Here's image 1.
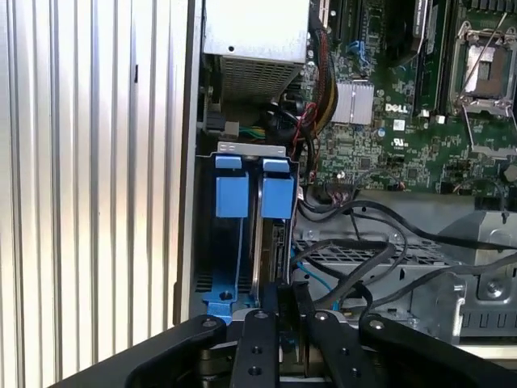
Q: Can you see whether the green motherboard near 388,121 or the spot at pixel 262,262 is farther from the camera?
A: green motherboard near 388,121
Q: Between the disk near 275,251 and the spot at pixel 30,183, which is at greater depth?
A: spot at pixel 30,183
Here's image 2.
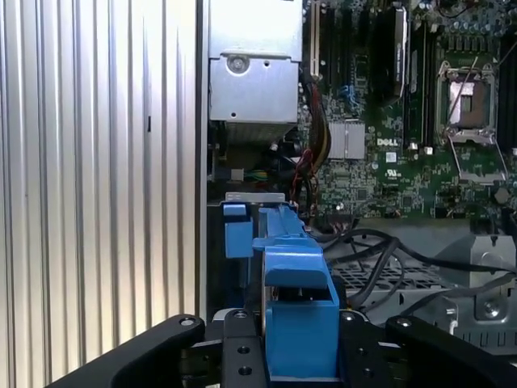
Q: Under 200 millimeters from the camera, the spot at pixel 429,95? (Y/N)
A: N
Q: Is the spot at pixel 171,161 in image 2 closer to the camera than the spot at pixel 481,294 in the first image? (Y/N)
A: N
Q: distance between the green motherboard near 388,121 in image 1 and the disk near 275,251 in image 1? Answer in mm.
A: 225
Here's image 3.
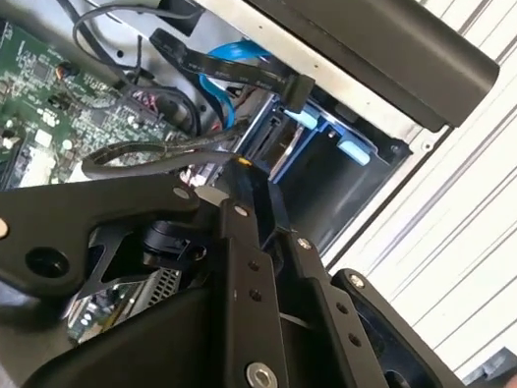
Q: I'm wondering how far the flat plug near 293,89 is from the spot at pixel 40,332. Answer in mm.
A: 118
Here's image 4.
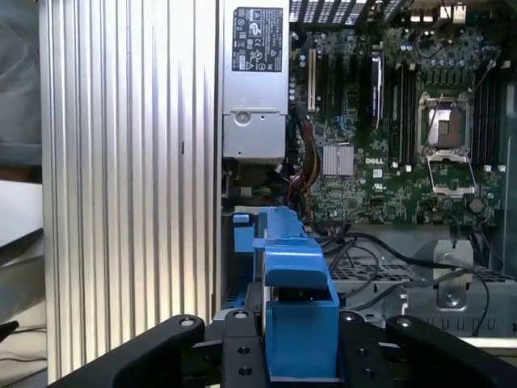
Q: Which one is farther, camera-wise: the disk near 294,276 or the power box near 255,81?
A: power box
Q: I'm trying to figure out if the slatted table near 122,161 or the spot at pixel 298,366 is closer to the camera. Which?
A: spot at pixel 298,366
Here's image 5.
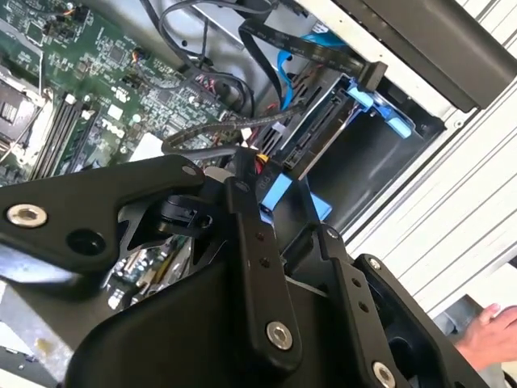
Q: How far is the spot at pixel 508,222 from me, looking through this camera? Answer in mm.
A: 389
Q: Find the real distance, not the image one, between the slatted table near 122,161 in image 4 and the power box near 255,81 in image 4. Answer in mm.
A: 272
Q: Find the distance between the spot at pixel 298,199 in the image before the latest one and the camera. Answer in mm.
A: 421
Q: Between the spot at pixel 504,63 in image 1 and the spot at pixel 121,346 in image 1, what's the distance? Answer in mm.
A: 543
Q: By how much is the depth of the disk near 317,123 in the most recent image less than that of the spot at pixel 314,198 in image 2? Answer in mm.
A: 171
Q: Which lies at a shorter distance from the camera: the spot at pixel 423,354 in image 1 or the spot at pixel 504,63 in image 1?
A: spot at pixel 423,354 in image 1
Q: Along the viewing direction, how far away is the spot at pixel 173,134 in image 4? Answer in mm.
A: 492
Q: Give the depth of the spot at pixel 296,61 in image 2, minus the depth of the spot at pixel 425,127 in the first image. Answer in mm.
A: -127
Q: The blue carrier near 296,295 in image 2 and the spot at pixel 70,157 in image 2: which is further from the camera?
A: spot at pixel 70,157 in image 2
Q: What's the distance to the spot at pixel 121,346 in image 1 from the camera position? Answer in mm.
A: 362
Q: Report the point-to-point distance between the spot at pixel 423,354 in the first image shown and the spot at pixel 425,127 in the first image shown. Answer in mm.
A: 328
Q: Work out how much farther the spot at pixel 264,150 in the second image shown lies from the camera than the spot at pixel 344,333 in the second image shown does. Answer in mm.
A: 253
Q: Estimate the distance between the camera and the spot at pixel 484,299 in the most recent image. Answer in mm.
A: 579
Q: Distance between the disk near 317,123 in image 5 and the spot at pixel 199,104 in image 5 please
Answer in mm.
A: 164
